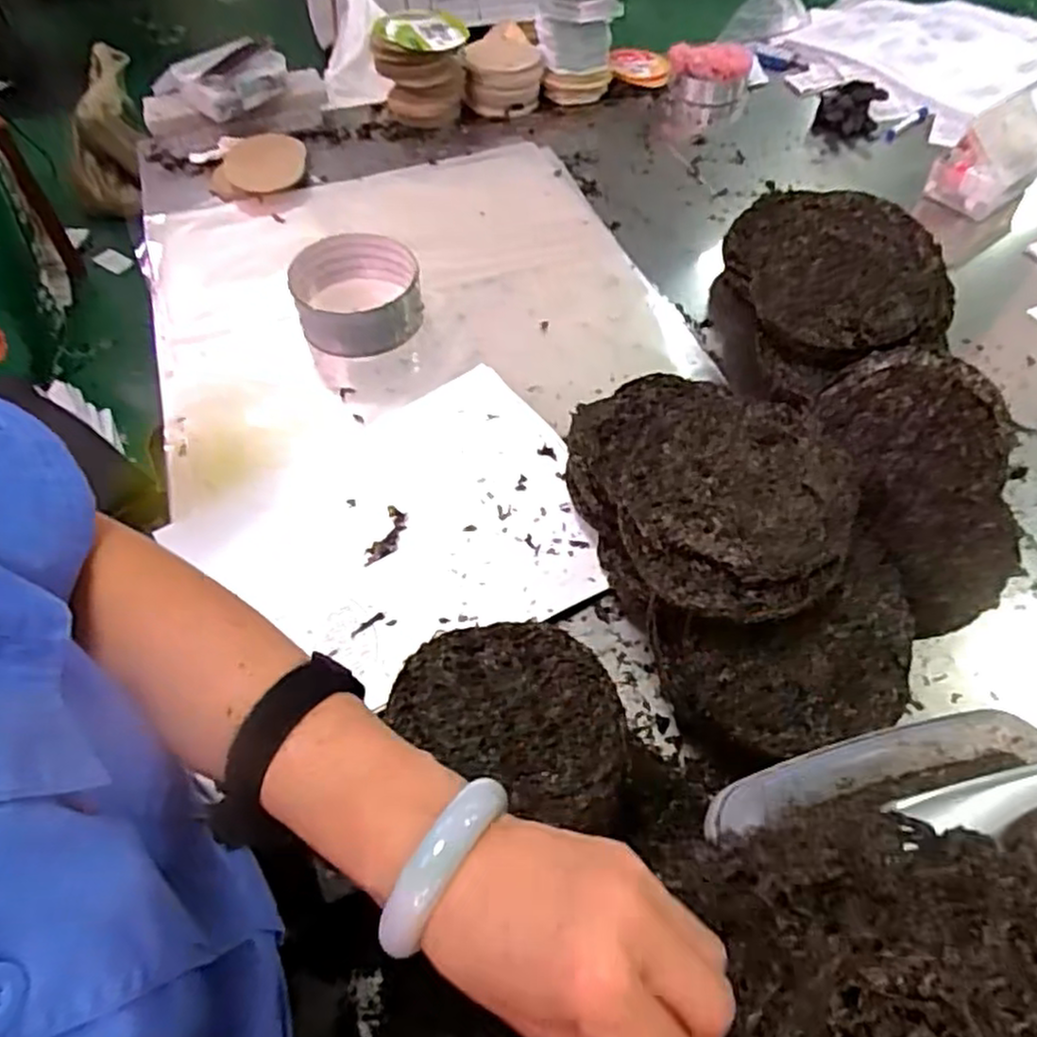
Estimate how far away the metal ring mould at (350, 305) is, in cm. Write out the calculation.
Edge pixels: (288, 290), (421, 290)
Actual size ≈ 19.9 cm
Apparent size = 421 − 288 = 133 px
Focal length ≈ 730 px
Depth = focal length × actual size ÷ apparent size = 730 × 19.9 ÷ 133 = 109.2 cm
